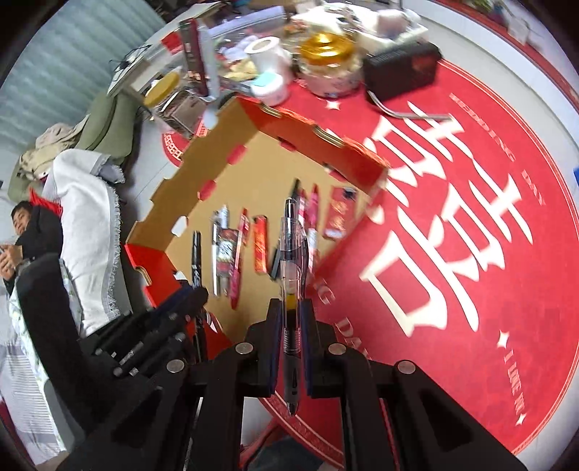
[request] what is distance of the point at (287, 182) to the camera
Answer in cm.
[reply] 30.9 centimeters
[request] Report the depth value at the point at (220, 342). Answer in cm.
[reply] 27.1 centimeters
[request] Out of the point at (297, 236) and the point at (346, 107), which is closer in?
[reply] the point at (297, 236)
[request] Distance of the point at (301, 138) from the lens? Answer in cm.
[reply] 26.4 centimeters
